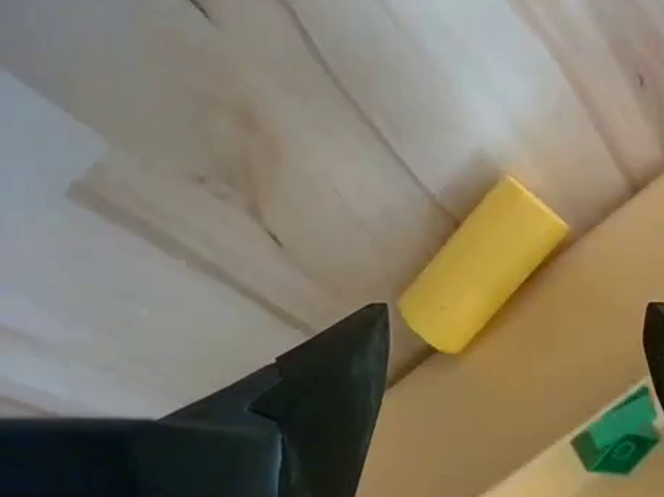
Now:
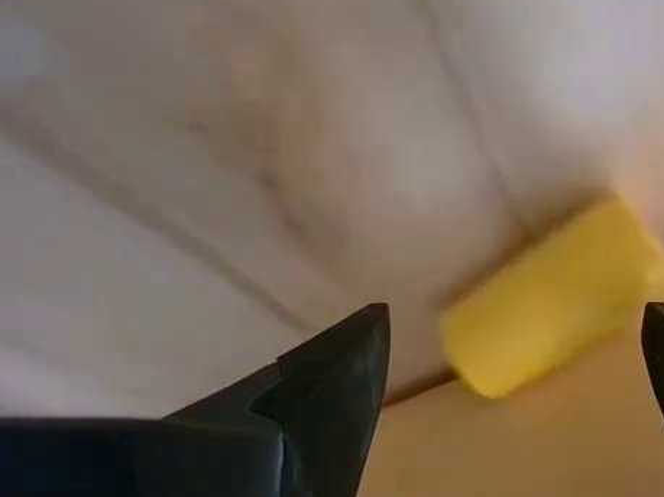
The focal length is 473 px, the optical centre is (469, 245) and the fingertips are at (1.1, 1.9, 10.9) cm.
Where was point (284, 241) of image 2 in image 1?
[271, 255]
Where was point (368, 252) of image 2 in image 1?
[334, 252]
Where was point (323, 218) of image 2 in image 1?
[295, 231]
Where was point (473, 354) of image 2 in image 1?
[431, 321]
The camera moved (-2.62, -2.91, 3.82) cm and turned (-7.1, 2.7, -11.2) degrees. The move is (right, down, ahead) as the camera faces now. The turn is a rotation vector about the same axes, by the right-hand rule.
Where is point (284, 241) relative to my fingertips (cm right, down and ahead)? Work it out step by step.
Same point in image 1: (271, 255)
Lens distortion: small
Without the rotation = (271, 255) rotated by (7.1, -2.7, 11.2) degrees = (250, 154)
Shift in y = 154 − 241 = -87 px
Pixels from centre = 154 − 245 = -91 px
Depth = (focal length × move down − pixels from centre × move ahead) / shift = (473 × (-2.91) − (-91) × 3.82) / (-87) = (-1376.43 − (-347.62)) / (-87) = -1028.81 / (-87) = 11.8 cm
Right of the camera = (x − centre x) × depth / focal length = (284 − 469) × 11.8 / 473 = -4.6 cm
Down from the camera = (y − centre y) × depth / focal length = (241 − 245) × 11.8 / 473 = -0.1 cm
Offset = (right, down, depth) − fingertips = (-4.6, -0.1, 11.8) − (1.1, 1.9, 10.9) = (-5.7, -2.0, 0.9) cm
Between the fingers? no
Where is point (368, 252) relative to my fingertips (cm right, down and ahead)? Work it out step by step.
Same point in image 1: (334, 252)
Lens distortion: small
Without the rotation = (334, 252) rotated by (7.1, -2.7, 11.2) degrees = (315, 164)
Shift in y = 164 − 252 = -88 px
Pixels from centre = 164 − 245 = -81 px
Depth = (focal length × move down − pixels from centre × move ahead) / shift = (473 × (-2.91) − (-81) × 3.82) / (-88) = (-1376.43 − (-309.42)) / (-88) = -1067.01 / (-88) = 12.1 cm
Right of the camera = (x − centre x) × depth / focal length = (368 − 469) × 12.1 / 473 = -2.6 cm
Down from the camera = (y − centre y) × depth / focal length = (252 − 245) × 12.1 / 473 = 0.2 cm
Offset = (right, down, depth) − fingertips = (-2.6, 0.2, 12.1) − (1.1, 1.9, 10.9) = (-3.7, -1.7, 1.2) cm
Between the fingers? no
